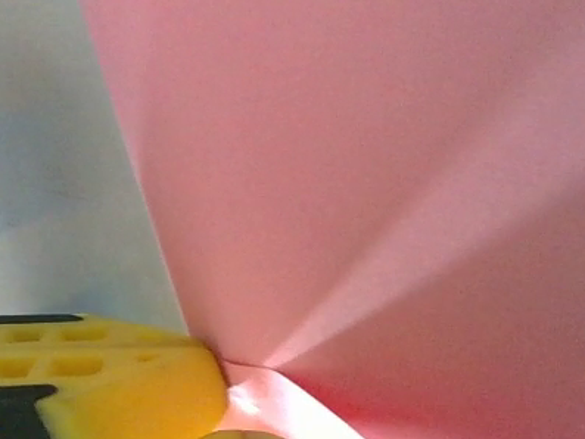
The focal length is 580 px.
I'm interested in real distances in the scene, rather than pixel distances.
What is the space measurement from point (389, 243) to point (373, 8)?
1.24 inches

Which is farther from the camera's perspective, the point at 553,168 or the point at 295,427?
the point at 295,427

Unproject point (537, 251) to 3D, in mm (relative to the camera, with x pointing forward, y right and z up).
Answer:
(71, 29, -4)

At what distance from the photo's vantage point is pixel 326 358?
0.101 m

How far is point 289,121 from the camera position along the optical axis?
0.291 ft

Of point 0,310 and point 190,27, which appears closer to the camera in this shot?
point 190,27

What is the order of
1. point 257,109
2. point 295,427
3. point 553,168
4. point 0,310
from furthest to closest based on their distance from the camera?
point 0,310 → point 295,427 → point 257,109 → point 553,168

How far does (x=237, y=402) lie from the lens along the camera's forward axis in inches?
4.83

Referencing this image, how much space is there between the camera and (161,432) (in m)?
0.103

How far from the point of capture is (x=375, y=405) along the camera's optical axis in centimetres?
9.7

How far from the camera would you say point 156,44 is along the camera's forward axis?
0.102 m

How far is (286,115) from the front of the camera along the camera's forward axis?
0.292 ft

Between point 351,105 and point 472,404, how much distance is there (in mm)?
46

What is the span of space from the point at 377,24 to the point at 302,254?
0.038 m

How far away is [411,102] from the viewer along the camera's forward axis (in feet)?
0.247

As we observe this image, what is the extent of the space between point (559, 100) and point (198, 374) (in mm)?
81

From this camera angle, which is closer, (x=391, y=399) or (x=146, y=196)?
(x=391, y=399)

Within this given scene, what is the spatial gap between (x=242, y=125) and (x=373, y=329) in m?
0.039

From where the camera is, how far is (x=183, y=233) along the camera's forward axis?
0.115 metres

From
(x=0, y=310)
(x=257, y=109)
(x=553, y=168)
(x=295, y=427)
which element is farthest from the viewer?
(x=0, y=310)

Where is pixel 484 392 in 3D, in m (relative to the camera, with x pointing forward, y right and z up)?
(0.082, 0.027, -0.024)

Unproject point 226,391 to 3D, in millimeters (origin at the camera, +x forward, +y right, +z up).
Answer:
(121, -14, -37)

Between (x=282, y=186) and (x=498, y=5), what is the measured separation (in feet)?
0.135
